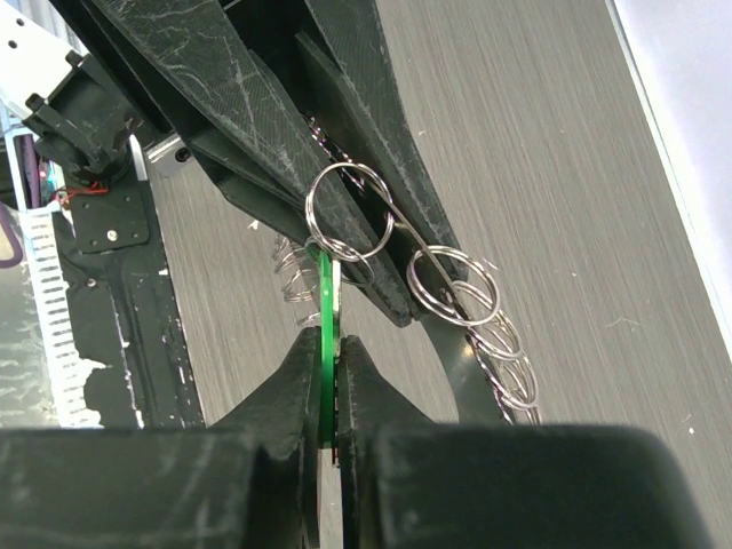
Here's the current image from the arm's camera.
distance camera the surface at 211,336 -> 51.4cm
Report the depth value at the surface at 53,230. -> 48.4cm
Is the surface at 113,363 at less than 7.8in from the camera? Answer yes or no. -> no
